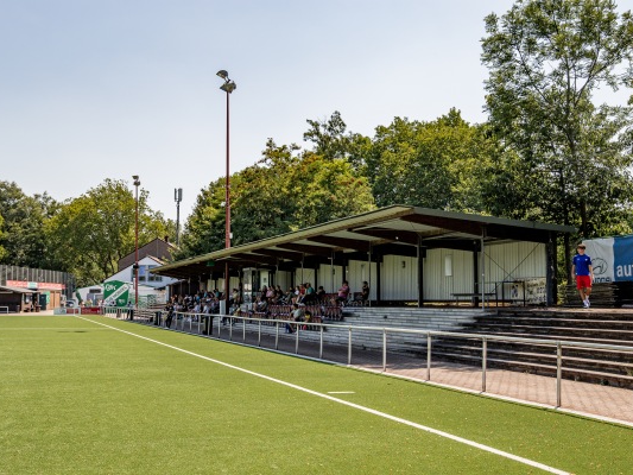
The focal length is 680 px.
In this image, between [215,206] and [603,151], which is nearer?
[603,151]

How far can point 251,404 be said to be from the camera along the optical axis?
904 cm

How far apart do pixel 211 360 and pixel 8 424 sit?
845 cm

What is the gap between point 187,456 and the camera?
232 inches

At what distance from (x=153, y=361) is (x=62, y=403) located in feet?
21.0

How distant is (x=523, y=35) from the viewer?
87.1 feet

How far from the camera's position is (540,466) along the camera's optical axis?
5.81m

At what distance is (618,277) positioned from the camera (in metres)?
19.0

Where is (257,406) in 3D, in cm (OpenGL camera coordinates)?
(-77, -219, -885)

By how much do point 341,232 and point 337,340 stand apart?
397cm

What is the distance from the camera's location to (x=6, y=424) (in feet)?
24.0

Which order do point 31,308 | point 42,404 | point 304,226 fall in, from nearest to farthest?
point 42,404 < point 304,226 < point 31,308

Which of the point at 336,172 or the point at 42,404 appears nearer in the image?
the point at 42,404

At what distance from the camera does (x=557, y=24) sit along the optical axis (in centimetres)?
2620

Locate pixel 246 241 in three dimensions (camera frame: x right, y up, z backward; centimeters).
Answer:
(-482, -28, -4686)

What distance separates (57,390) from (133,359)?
5688mm

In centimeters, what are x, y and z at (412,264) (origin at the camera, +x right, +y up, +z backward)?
(372, -103, -2648)

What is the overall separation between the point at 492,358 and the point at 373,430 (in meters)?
8.10

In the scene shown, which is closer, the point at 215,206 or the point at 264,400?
the point at 264,400

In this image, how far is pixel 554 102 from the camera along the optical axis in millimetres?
26673

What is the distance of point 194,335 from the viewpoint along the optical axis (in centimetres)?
2679

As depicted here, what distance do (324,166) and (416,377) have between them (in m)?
35.0

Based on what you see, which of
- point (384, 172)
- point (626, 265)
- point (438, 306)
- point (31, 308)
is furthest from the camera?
point (31, 308)
